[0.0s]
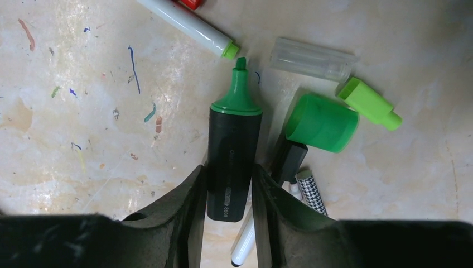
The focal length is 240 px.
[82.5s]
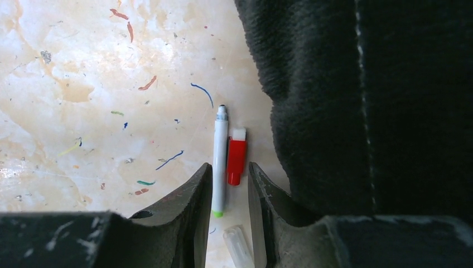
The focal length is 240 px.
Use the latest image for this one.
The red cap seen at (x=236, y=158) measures 1.3 cm across.
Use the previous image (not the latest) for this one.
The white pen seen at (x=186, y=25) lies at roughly 11.3 cm from the camera.
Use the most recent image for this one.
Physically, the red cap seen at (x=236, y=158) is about 4.1 cm in length.
